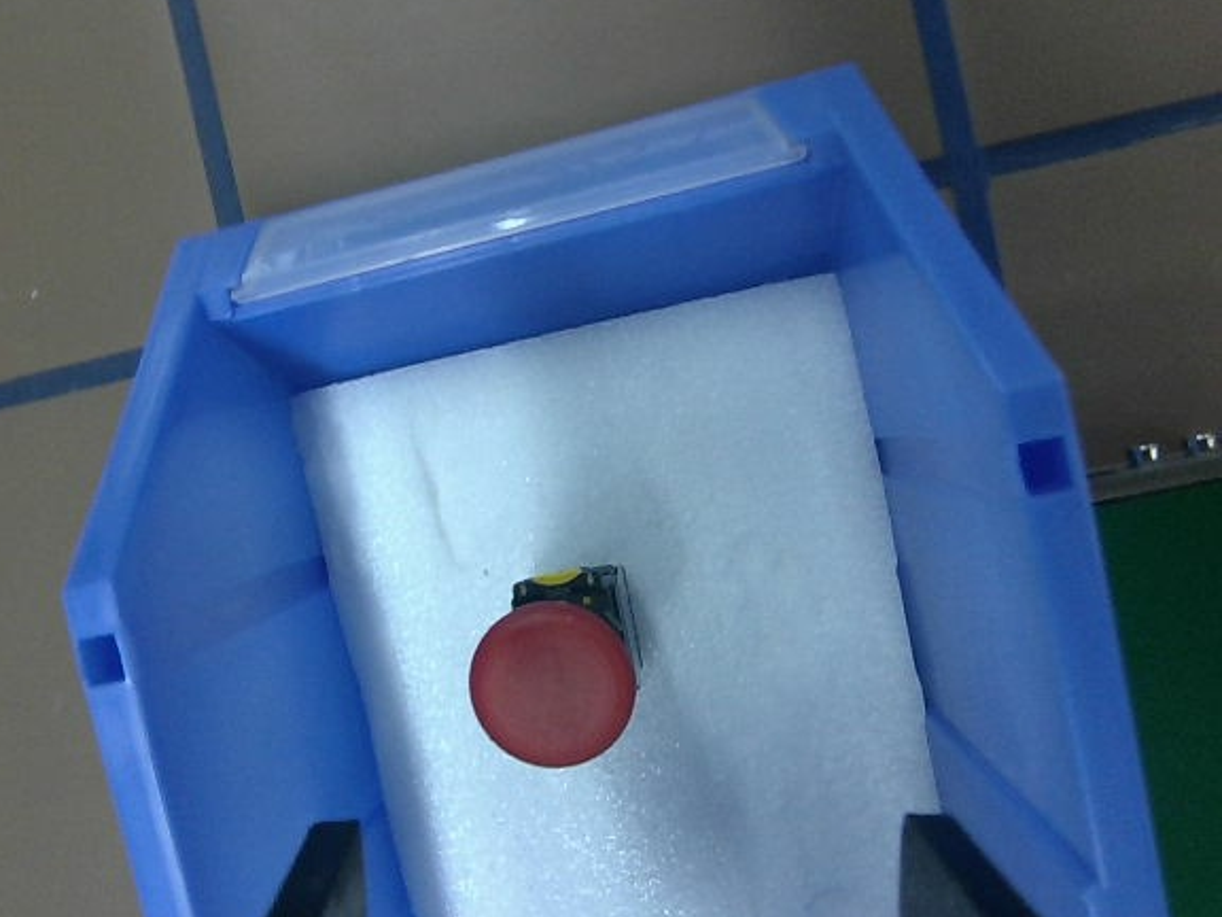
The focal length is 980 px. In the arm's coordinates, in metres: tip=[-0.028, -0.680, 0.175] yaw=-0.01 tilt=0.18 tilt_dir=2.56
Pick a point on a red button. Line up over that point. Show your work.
Red button: pixel (554, 680)
Where the gripper would land: (663, 681)
Error right in the picture ≈ -0.020 m
Error up in the picture ≈ 0.016 m
Picture right, in the arm's axes = (cos(yaw), sin(yaw)) = (cos(-0.01), sin(-0.01)) = (1.000, -0.010)
Picture up, in the arm's axes = (-sin(yaw), cos(yaw)) = (0.010, 1.000)
Move = error right * picture right + error up * picture up = -0.020 * (1.000, -0.010) + 0.016 * (0.010, 1.000) = (-0.020, 0.016) m
Target = tip + move = (-0.028, -0.680) + (-0.020, 0.016) = (-0.048, -0.664) m
Length of the move = sqrt((-0.020)^2 + 0.016^2) = 0.026 m
Already lined up (within 0.02 m)? 0.026 >= 0.02, so no
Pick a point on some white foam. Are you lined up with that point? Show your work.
White foam: pixel (686, 446)
Where the gripper would land: (663, 681)
Error right in the picture ≈ 0.008 m
Error up in the picture ≈ 0.070 m
Picture right, in the arm's axes = (cos(yaw), sin(yaw)) = (cos(-0.01), sin(-0.01)) = (1.000, -0.010)
Picture up, in the arm's axes = (-sin(yaw), cos(yaw)) = (0.010, 1.000)
Move = error right * picture right + error up * picture up = 0.008 * (1.000, -0.010) + 0.070 * (0.010, 1.000) = (0.009, 0.070) m
Target = tip + move = (-0.028, -0.680) + (0.009, 0.070) = (-0.019, -0.610) m
Length of the move = sqrt(0.009^2 + 0.070^2) = 0.071 m
Lined up (within 0.02 m)? 0.071 >= 0.02, so no
